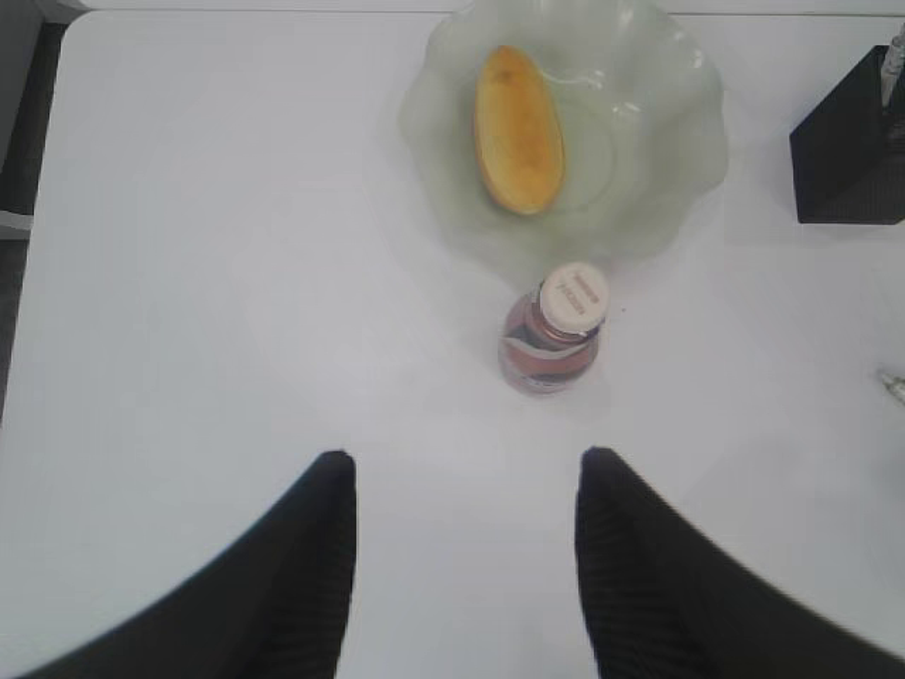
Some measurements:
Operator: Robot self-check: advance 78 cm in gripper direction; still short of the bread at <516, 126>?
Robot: Nope.
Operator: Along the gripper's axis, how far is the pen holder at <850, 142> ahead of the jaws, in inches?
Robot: Approx. 13.7 in.
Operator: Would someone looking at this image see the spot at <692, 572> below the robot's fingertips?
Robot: Yep.
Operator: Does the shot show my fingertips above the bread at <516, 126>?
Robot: Nope.
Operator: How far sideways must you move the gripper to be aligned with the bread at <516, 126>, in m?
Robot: 0.036 m right.
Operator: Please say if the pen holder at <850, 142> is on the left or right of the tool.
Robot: Right.
